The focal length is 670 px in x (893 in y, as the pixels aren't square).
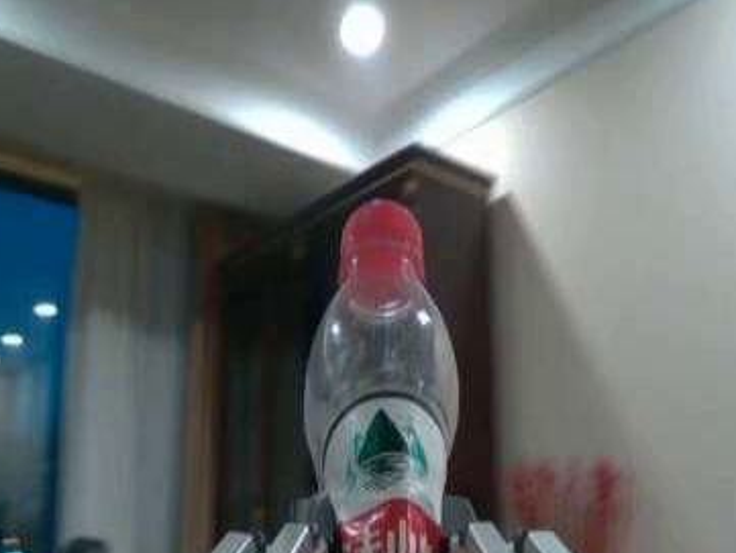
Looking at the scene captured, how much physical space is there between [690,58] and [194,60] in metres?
1.571

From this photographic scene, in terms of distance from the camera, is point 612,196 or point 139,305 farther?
point 139,305

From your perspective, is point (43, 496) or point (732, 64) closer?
point (732, 64)

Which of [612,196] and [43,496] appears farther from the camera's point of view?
[43,496]

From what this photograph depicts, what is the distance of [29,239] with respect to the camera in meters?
2.722

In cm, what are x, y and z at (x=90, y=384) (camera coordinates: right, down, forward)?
(-116.2, 33.9, 271.0)

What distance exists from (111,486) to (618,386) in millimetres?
1990

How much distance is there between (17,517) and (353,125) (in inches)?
72.15

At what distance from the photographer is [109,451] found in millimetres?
2701

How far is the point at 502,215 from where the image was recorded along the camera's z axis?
7.316 ft

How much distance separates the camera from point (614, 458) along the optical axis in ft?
5.934

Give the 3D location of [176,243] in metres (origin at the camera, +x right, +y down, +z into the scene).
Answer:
(-0.880, -0.113, 3.009)

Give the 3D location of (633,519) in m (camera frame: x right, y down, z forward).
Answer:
(0.688, 0.474, 1.745)

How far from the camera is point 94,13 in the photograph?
215.0cm

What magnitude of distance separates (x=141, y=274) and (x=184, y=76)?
0.863 m

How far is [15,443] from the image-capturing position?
2621mm

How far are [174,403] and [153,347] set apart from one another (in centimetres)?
20.5

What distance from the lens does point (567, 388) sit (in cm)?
195.1

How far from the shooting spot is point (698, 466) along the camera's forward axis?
1.646 metres

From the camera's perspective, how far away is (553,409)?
1978mm

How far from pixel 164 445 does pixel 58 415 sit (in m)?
0.447
